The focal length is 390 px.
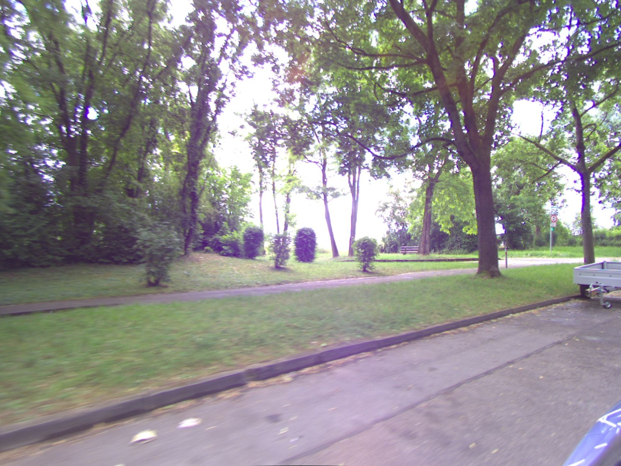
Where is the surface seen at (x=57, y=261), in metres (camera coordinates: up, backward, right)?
(-0.92, -12.68, -8.45)

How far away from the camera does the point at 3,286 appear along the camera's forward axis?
374 inches

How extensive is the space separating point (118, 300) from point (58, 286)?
2.45m

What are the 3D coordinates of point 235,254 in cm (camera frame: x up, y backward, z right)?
(-106, -1949, -380)

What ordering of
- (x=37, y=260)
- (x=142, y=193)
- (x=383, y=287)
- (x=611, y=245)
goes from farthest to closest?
(x=611, y=245) > (x=142, y=193) > (x=37, y=260) > (x=383, y=287)

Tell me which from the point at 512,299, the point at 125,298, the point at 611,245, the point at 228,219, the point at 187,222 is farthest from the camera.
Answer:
the point at 611,245

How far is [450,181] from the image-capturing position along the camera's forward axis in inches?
1059

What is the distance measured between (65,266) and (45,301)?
178 inches

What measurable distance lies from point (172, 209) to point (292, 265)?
6212mm

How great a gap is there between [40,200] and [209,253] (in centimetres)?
750

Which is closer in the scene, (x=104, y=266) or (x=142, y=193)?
(x=104, y=266)

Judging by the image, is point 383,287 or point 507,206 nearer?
point 383,287

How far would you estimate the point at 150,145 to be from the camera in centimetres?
1719

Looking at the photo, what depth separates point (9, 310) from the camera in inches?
286

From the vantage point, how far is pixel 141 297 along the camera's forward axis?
29.3 ft

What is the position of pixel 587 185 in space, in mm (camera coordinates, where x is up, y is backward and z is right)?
(1911, -16466, 11656)

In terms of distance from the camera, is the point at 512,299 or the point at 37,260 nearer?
the point at 512,299

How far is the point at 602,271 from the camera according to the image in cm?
882

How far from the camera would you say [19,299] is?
8382mm

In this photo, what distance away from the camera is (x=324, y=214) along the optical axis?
3238 centimetres

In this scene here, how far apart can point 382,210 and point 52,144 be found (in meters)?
42.5

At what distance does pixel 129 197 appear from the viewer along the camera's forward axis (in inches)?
687

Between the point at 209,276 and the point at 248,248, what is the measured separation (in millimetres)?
5903
